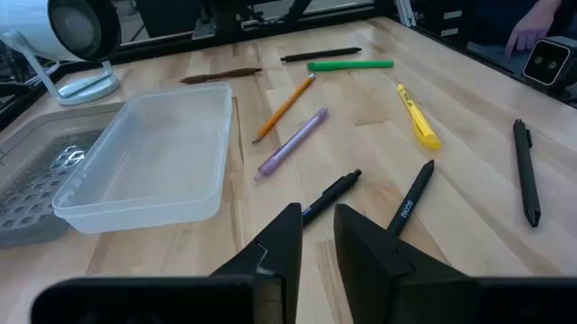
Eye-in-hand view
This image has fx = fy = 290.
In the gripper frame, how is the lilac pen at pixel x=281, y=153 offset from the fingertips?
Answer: Left: 21 mm, down: 41 mm and forward: 204 mm
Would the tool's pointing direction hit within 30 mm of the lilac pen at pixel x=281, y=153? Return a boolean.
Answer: False
